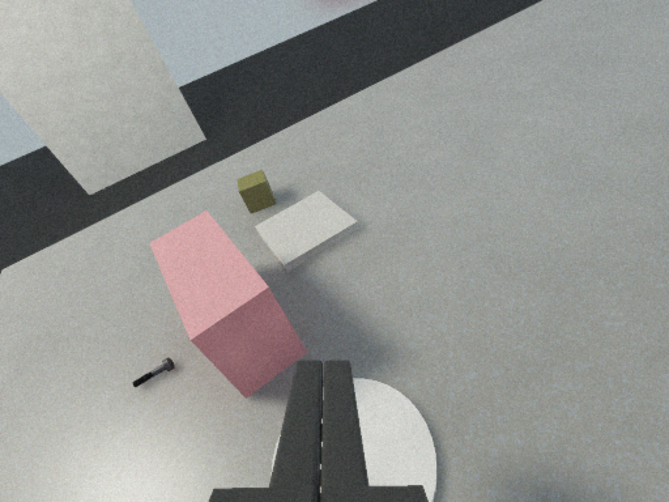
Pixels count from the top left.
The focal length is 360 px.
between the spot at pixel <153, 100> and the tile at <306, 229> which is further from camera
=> The spot at pixel <153, 100>, I'd say.
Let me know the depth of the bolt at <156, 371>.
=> Maybe 10.3 inches.
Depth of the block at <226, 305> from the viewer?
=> Maybe 7.9 inches.
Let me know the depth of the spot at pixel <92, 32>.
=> 77.3 inches.
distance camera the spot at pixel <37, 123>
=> The camera is 80.3 inches from the spot at pixel <37, 123>.
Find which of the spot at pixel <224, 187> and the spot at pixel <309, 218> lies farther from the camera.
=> The more distant is the spot at pixel <224, 187>.
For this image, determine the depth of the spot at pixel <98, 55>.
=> The spot at pixel <98, 55> sits about 79.7 inches away.
